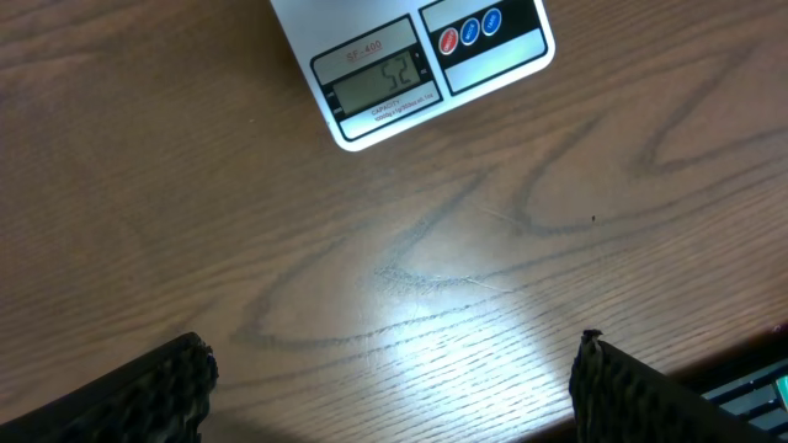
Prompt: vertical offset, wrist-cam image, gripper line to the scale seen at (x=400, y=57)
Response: up by 55 millimetres

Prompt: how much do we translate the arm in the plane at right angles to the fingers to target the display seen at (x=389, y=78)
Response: left by 4 millimetres and up by 43 millimetres

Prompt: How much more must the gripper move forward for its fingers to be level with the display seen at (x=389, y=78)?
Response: 193 millimetres

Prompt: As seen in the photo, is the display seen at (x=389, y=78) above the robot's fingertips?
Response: yes

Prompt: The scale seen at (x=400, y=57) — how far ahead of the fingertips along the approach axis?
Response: 196 millimetres

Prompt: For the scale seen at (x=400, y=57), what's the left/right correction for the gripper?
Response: right by 3 millimetres

